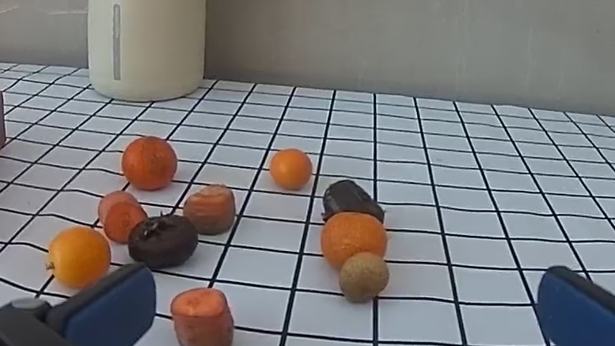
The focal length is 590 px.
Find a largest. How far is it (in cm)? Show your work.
Location: (149, 163)
Edge pixels: (149, 135), (149, 191)
Size in pixels = 191 - 135 = 56 px
Actual size ≈ 4.0 cm
Depth = focal length × actual size / size in pixels = 590 × 4.0 / 56 = 42.1 cm
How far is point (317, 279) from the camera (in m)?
0.338
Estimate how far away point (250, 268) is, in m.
0.342
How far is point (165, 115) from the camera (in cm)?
56.7
